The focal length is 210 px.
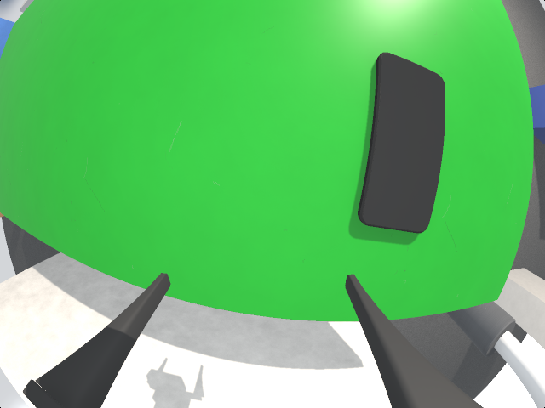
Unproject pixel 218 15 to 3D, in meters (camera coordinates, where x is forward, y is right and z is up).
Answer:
(0.131, -0.048, 0.167)

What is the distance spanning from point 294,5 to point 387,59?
0.092 meters

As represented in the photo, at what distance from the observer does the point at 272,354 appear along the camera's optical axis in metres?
0.462

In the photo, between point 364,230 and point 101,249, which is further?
point 101,249

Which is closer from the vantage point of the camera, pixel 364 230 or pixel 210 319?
pixel 364 230

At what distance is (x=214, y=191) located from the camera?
16.0 centimetres

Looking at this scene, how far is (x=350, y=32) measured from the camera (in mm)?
128

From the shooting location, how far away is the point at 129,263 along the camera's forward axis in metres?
0.181

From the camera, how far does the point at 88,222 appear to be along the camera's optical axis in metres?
0.177

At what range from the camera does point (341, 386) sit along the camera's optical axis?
1.159 ft

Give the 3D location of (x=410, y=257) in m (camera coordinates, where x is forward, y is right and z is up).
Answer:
(0.160, 0.125, -0.049)

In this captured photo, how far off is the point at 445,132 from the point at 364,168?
3.69 inches

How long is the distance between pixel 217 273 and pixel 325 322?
583 mm

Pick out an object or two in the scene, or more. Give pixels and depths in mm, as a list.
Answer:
- phone (404,146): 136 mm

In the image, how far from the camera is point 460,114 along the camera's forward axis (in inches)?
5.16

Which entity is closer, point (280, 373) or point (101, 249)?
point (101, 249)

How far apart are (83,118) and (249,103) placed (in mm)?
196

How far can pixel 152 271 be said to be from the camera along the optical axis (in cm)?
18.0
